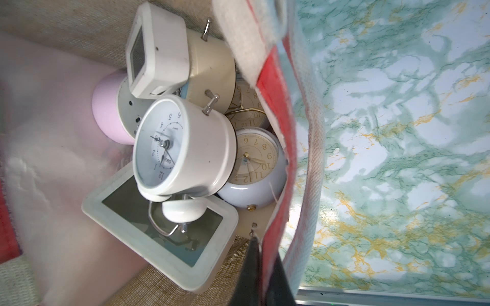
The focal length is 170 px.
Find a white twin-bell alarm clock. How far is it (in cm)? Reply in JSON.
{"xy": [183, 148], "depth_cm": 12.4}
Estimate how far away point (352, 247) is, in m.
0.286
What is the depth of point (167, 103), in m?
0.143
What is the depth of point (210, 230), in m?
0.164
